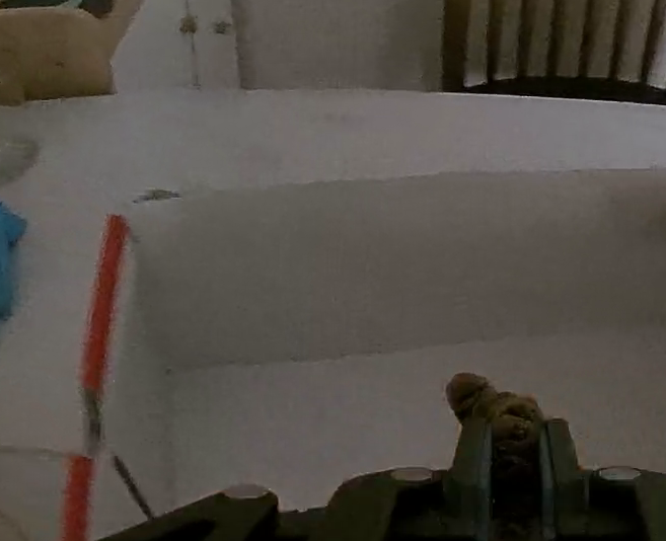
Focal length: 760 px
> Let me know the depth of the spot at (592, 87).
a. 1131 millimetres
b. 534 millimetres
a
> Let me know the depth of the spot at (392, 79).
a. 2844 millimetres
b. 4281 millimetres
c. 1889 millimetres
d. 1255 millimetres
d
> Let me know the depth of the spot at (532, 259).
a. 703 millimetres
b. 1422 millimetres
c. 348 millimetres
c
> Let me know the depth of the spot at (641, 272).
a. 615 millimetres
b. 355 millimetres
b
